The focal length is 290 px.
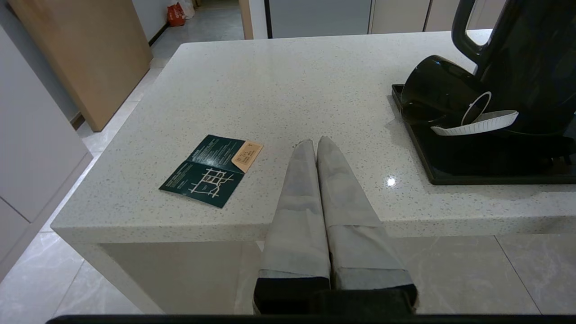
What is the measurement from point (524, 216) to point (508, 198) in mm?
28

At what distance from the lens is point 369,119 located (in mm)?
483

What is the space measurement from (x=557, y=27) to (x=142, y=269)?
656 millimetres

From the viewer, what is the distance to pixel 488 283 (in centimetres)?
108.8

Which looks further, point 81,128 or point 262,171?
point 81,128

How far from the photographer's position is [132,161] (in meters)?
0.438

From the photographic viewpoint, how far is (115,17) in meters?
2.211

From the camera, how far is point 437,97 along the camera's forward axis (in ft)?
1.423

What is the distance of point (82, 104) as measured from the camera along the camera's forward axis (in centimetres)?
189.6

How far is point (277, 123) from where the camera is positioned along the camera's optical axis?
486 mm

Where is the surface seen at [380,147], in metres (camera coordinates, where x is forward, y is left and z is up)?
(0.434, -0.137, 0.027)

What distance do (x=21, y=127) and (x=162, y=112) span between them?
1.409 meters

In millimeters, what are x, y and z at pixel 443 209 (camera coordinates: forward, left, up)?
(352, -189, -53)

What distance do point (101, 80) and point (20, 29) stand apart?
0.515 m

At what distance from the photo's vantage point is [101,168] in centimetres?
43.0

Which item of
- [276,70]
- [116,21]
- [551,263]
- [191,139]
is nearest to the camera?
[191,139]

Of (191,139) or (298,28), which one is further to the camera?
(298,28)

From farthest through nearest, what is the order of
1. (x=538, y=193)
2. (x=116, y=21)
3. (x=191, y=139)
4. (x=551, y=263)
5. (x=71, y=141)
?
(x=116, y=21), (x=71, y=141), (x=551, y=263), (x=191, y=139), (x=538, y=193)

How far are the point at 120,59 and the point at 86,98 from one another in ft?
1.688

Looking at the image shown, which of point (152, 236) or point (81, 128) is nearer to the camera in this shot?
point (152, 236)

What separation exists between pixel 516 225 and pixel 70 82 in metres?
2.248

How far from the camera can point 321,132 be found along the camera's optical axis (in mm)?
466

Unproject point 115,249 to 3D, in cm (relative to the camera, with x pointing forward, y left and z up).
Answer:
(40.9, 24.4, -11.8)
